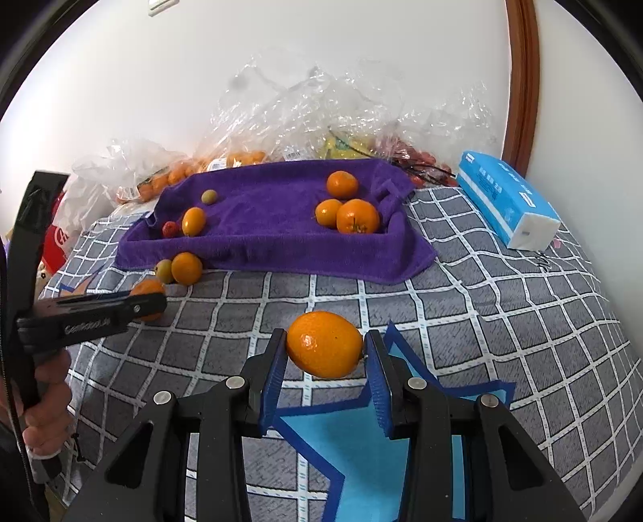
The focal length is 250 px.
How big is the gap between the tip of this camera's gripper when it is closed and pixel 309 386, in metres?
0.047

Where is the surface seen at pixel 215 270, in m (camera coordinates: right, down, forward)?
(-0.114, -0.003, 0.240)

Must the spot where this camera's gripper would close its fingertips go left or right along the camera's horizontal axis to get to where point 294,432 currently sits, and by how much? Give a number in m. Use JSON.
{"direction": "left", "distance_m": 0.020}

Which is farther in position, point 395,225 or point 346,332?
point 395,225

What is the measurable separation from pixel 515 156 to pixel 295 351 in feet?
2.081

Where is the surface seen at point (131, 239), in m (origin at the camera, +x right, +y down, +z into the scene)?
(-0.252, -0.044, 0.247)

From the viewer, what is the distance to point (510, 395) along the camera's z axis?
12.0 cm

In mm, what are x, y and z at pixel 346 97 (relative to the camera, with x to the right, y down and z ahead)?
(33, -281, 324)

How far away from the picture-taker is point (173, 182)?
1.427ft

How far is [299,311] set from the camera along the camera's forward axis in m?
0.197

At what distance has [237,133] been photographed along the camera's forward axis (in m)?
0.406

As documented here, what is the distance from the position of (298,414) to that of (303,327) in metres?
0.066

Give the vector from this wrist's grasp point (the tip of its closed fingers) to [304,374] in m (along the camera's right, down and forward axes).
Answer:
(-0.016, 0.033, 0.031)

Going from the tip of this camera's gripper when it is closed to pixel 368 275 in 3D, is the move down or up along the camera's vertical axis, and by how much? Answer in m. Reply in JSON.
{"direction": "up", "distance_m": 0.035}

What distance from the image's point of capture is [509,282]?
0.614ft

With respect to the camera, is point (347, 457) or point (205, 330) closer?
point (347, 457)

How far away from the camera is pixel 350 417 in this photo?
131mm

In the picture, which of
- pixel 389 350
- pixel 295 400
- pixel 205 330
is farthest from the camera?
pixel 205 330

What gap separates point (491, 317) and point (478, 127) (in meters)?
0.428

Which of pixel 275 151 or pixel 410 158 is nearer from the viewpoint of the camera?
pixel 410 158

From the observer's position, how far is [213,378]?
15.7 centimetres

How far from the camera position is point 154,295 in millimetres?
172

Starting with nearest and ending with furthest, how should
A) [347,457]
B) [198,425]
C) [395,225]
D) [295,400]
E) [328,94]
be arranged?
[198,425] < [347,457] < [295,400] < [395,225] < [328,94]

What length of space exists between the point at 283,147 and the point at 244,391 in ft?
1.371

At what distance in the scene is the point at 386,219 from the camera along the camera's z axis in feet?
0.784

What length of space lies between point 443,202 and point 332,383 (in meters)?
0.272
